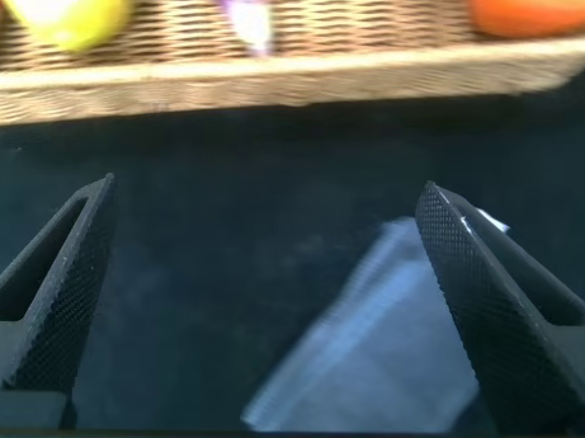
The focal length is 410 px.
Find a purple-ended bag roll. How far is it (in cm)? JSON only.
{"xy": [255, 12], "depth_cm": 23.5}
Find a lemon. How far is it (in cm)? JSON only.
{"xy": [71, 12], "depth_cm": 20.8}
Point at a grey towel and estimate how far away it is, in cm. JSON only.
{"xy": [373, 375], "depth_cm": 22.3}
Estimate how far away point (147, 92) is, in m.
0.226
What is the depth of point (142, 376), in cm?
25.4
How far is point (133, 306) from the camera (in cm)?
25.4
